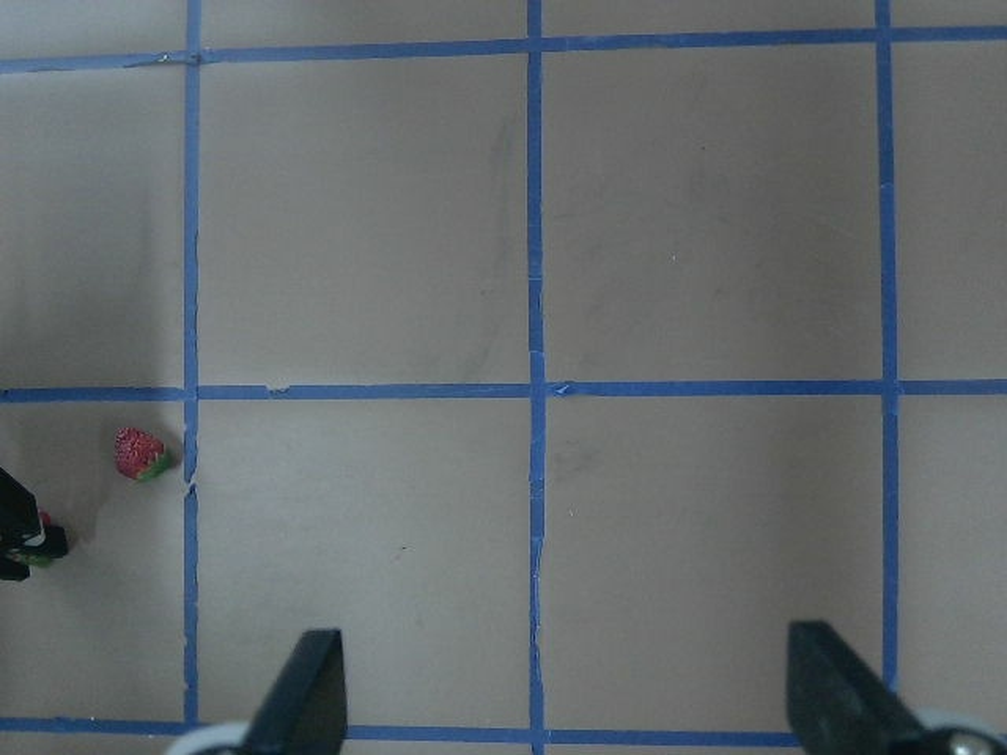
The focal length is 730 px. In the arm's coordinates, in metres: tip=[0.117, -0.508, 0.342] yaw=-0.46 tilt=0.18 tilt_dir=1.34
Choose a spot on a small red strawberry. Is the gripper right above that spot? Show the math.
Small red strawberry: at (142, 455)
Where the gripper would land: (551, 497)
Error right in the image ≈ -0.273 m
Error up in the image ≈ 0.035 m
Image right, in the arm's axes = (cos(yaw), sin(yaw)) = (cos(-0.46), sin(-0.46)) = (0.896, -0.444)
Image up, in the arm's axes = (-sin(yaw), cos(yaw)) = (0.444, 0.896)
Move = error right × image right + error up × image up = -0.273 × (0.896, -0.444) + 0.035 × (0.444, 0.896) = (-0.229, 0.153) m
New position = tip + move = (0.117, -0.508) + (-0.229, 0.153) = (-0.112, -0.355) m
Distance to move = √((-0.229)² + 0.153²) = 0.275 m
Lined up (within 0.02 m)? 0.275 ≥ 0.02, so no
